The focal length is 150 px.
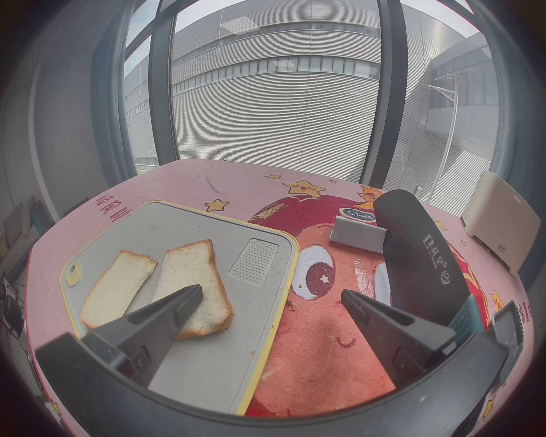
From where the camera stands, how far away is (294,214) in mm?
205

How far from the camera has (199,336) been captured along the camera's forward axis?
0.07 meters

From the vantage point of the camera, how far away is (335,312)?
96 mm

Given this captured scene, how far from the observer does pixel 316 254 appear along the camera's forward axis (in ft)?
0.48

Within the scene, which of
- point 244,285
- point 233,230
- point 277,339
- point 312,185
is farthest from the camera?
point 312,185

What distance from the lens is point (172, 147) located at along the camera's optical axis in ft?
3.36

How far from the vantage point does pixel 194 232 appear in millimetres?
158

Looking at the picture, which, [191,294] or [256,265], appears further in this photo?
[256,265]

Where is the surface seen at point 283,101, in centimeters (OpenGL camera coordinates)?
(5.6, 61.0, -64.9)

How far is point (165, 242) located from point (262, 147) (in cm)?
83.0

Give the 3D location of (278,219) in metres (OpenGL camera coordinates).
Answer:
(0.007, -0.001, -0.195)

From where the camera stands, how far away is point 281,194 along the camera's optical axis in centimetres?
25.8

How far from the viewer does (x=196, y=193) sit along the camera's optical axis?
0.817 ft

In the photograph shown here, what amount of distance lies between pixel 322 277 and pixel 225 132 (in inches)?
40.28

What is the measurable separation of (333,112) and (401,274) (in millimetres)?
770

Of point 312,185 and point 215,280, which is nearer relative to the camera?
point 215,280

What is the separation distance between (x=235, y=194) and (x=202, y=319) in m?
0.20

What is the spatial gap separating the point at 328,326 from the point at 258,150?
3.008 feet

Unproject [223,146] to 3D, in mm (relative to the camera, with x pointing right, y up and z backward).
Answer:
(-342, 490, -925)

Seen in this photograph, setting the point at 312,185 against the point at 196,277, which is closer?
the point at 196,277

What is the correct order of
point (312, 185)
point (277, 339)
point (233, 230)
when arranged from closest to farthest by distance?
point (277, 339) → point (233, 230) → point (312, 185)

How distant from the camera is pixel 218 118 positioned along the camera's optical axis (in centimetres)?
82.3

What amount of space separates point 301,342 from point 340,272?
73 millimetres
